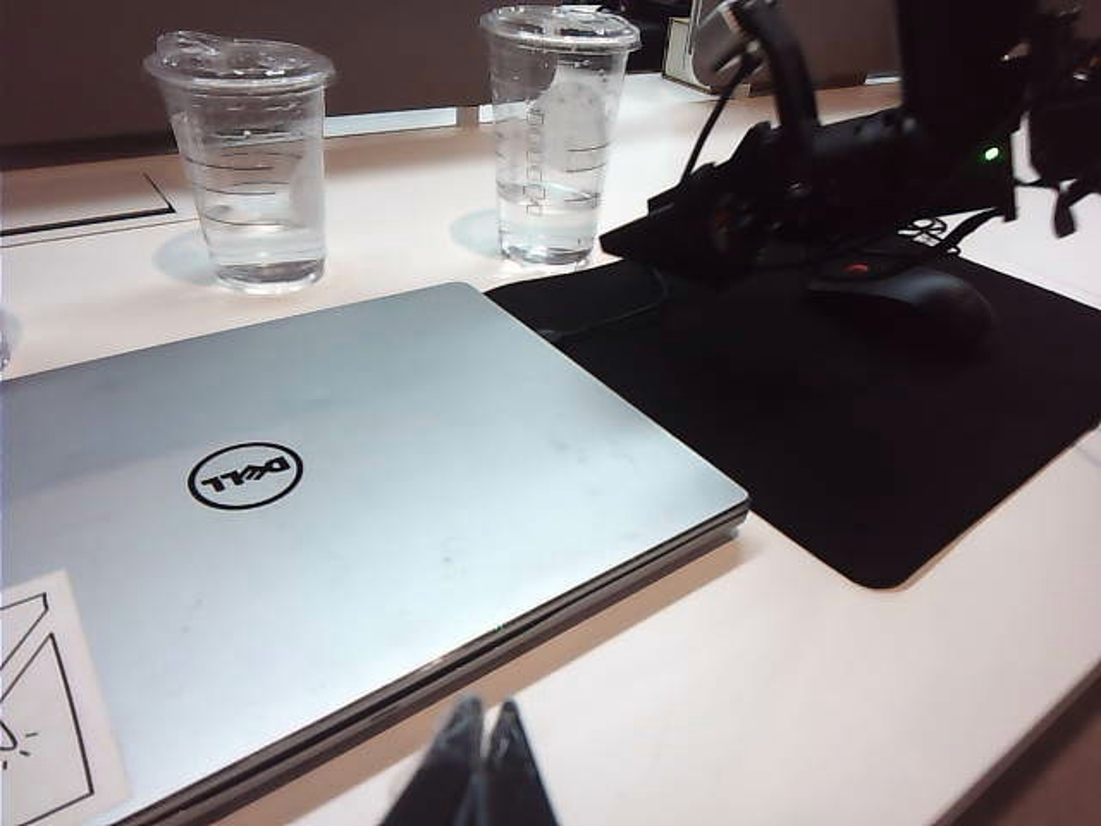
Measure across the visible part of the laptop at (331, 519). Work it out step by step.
Actual size ≈ 22.3 cm
Opposite edges: (78, 611), (634, 410)
Apparent size = √((634 - 78)² + (611 - 410)²) = 591 px
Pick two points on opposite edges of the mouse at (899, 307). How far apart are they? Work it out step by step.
Actual size ≈ 4.6 cm
Opposite edges: (893, 338), (907, 268)
Apparent size = √((907 - 893)² + (338 - 268)²) = 71 px
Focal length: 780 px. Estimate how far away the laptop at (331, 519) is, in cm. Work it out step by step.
Depth = focal length × actual size / apparent size = 780 × 22.3 / 591 = 29.4 cm
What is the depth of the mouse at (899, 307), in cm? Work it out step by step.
Depth = focal length × actual size / apparent size = 780 × 4.6 / 71 = 50.5 cm
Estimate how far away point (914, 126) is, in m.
0.361
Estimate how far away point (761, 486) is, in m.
0.346
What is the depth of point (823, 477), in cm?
35.5
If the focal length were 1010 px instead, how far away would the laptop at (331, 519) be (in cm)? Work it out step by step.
Depth = focal length × actual size / apparent size = 1010 × 22.3 / 591 = 38.1 cm
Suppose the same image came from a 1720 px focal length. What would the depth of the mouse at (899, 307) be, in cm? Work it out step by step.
Depth = focal length × actual size / apparent size = 1720 × 4.6 / 71 = 111.4 cm
